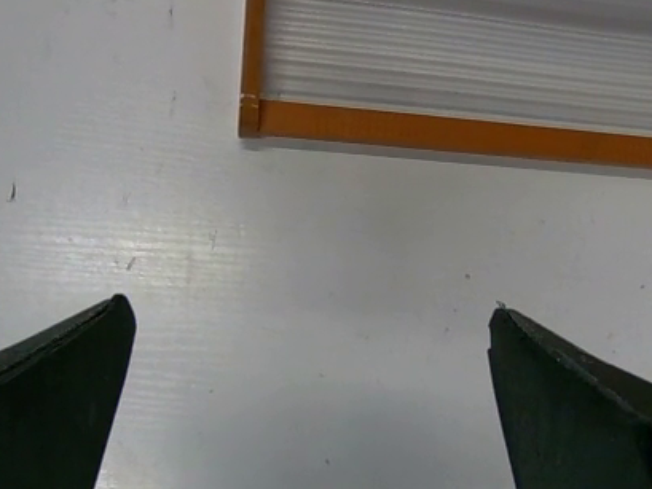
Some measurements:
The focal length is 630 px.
Please determine how far apart the spot at (176, 212) and the spot at (42, 306) are. [inches] -> 3.6
Checking: how far is the spot at (592, 427) from my camera right now (inches)? -> 3.5
depth check: the spot at (324, 335) vs the spot at (587, 399), which is farther -> spot at (324, 335)
The spot at (42, 306) — depth (inches)? -> 14.0
Which has the larger depth value, the spot at (176, 212) or the spot at (560, 472)? -> spot at (176, 212)
How much is the distance from the spot at (420, 327) to the spot at (587, 399) (inches)? -> 11.8
Distance of the spot at (420, 327) from the lens (inches)? -> 15.2
